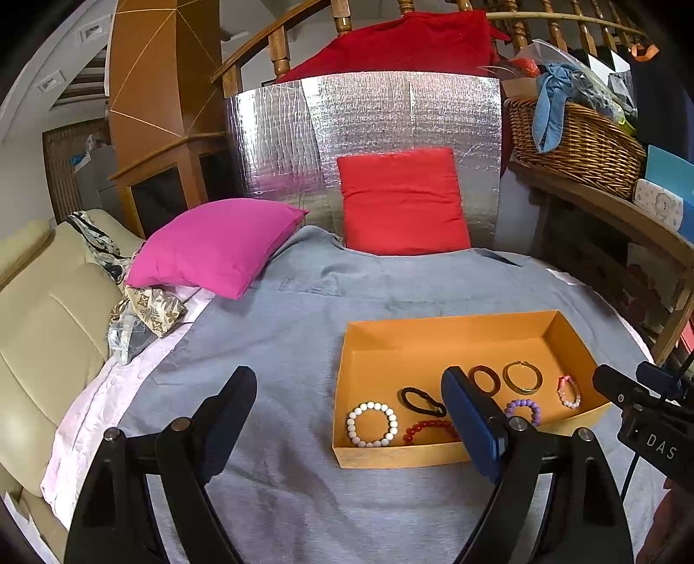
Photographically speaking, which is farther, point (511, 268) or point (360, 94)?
point (360, 94)

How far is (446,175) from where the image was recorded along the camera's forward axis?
30.71 inches

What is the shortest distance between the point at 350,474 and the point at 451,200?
79.9 centimetres

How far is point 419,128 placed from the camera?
763 mm

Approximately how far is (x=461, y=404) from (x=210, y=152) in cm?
101.7

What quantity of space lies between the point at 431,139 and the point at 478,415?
0.96 metres

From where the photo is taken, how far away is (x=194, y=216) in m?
0.55

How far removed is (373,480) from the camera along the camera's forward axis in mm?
245

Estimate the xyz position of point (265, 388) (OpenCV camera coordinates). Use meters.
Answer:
(-0.123, 0.136, 0.373)

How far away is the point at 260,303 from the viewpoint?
0.55m

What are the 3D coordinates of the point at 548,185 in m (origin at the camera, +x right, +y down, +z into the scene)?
(0.622, -0.349, 0.593)

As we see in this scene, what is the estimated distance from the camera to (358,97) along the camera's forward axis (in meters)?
0.71

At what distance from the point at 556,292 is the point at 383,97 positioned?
787 millimetres

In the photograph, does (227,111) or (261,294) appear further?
(227,111)

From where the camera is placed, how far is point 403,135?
2.574ft

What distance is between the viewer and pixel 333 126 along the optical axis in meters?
0.78

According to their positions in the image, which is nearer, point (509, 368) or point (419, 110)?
point (509, 368)

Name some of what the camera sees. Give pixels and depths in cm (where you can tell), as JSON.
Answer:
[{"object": "grey blanket", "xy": [282, 330], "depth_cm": 48.2}, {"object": "red bead bracelet", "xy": [427, 430]}, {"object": "black loop band", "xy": [422, 401]}]
